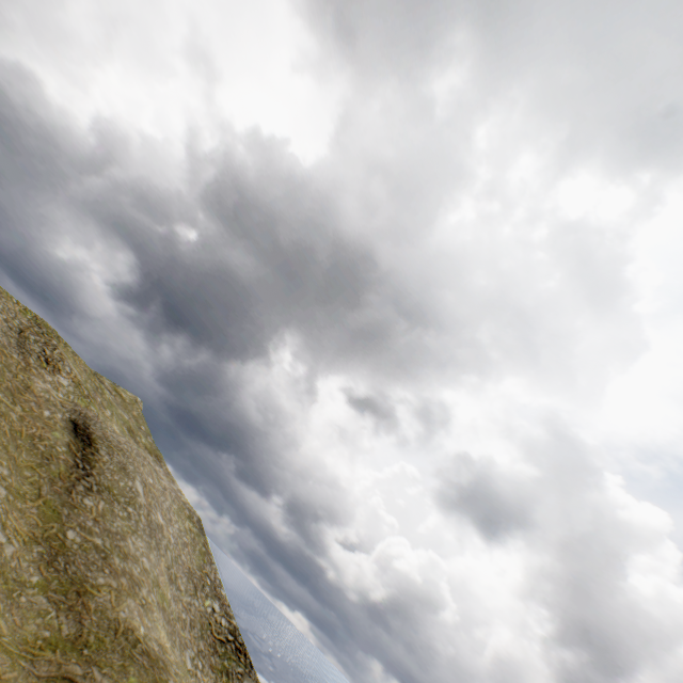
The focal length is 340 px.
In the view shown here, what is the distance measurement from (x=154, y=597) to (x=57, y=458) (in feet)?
40.9

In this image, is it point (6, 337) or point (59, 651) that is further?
point (6, 337)

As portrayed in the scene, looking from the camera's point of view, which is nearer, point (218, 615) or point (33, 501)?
point (33, 501)

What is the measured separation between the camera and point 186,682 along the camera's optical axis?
20.0 metres

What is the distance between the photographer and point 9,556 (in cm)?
1686

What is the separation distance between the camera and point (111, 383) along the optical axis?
6009cm

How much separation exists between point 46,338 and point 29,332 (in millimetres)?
2510

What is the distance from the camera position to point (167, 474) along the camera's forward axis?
52781 millimetres

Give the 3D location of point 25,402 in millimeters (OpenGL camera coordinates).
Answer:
(-25205, -4888, -27203)

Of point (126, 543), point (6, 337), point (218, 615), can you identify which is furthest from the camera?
point (218, 615)

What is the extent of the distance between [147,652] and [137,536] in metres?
10.5

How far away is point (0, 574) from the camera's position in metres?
15.7

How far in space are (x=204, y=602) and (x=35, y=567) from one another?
82.9ft

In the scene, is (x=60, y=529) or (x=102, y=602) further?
(x=60, y=529)

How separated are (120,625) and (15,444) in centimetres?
1378

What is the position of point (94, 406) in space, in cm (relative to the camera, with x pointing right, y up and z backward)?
(-2790, -729, -3856)

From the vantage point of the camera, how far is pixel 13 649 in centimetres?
1401

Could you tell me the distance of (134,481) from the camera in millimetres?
31719

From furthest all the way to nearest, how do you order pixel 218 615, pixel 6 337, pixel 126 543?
1. pixel 218 615
2. pixel 6 337
3. pixel 126 543

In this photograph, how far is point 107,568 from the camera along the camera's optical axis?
21.4 m

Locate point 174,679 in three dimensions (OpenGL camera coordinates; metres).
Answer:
(-9.33, -18.87, -19.08)

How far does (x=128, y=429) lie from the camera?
5053cm

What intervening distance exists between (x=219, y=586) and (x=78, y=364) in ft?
108
